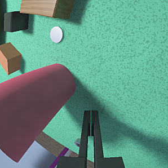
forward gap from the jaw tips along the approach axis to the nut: 34 millimeters.
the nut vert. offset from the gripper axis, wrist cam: Down by 73 millimeters.
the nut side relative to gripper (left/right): Left.
